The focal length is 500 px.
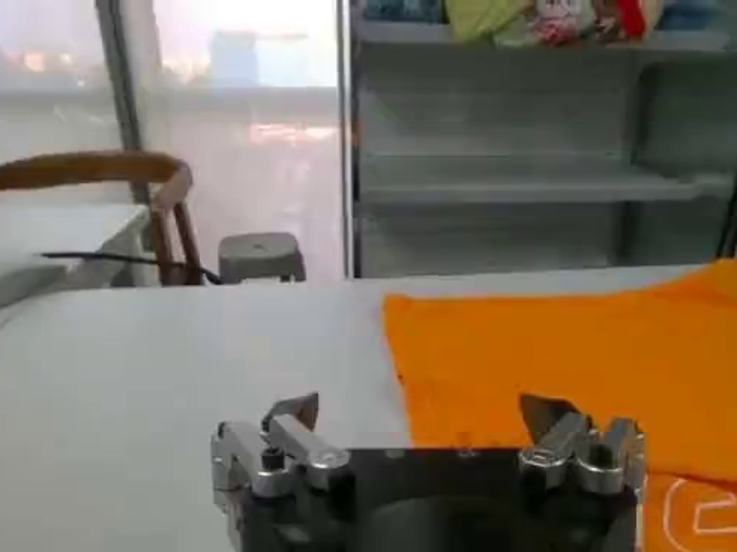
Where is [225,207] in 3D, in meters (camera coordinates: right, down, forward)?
(-0.499, -0.240, 1.769)

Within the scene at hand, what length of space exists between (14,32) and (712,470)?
78.38 inches

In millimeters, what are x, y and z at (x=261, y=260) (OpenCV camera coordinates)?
(-312, -46, 1477)

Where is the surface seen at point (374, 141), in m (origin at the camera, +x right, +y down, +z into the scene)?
(0.020, -0.406, 1.506)

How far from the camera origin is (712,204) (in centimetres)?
125.1

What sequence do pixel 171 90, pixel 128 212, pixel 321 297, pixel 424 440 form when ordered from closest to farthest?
pixel 424 440 → pixel 321 297 → pixel 128 212 → pixel 171 90

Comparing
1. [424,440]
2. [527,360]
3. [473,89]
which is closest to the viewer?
[424,440]

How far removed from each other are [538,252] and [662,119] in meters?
0.54

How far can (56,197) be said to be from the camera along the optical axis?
165.2cm

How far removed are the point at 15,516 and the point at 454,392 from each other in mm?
255

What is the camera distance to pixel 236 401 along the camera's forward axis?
33.7 cm

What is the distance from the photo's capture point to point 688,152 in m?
1.33

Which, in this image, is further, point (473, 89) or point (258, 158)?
point (258, 158)

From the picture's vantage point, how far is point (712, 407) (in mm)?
319

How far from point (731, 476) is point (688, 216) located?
4.331 ft

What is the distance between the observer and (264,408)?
12.97 inches

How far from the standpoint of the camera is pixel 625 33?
1.07 meters

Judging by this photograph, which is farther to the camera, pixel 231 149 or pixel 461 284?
pixel 231 149

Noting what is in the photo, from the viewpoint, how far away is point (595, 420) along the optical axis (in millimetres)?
310

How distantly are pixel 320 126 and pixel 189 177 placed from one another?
481mm

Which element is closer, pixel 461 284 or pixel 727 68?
pixel 461 284

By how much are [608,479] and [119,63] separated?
182.8 cm

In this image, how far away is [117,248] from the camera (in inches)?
27.16
